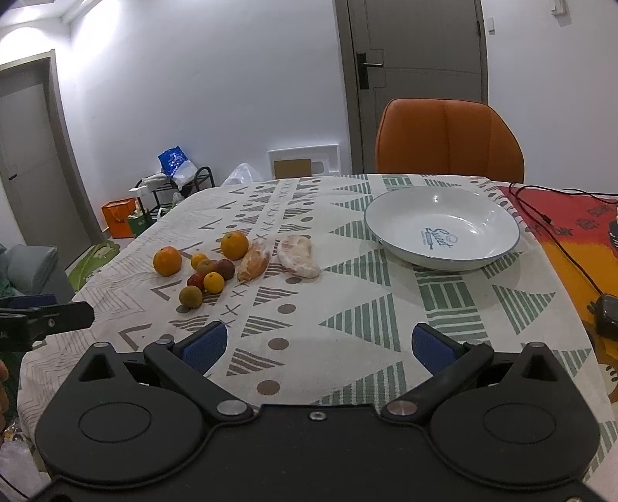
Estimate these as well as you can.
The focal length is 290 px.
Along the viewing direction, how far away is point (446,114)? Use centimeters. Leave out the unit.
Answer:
74.8
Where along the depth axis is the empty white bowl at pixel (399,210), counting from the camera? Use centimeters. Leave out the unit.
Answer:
41.1
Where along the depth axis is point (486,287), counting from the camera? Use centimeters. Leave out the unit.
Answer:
27.6
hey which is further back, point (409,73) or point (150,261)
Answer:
point (409,73)
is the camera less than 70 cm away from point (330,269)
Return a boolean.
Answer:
true
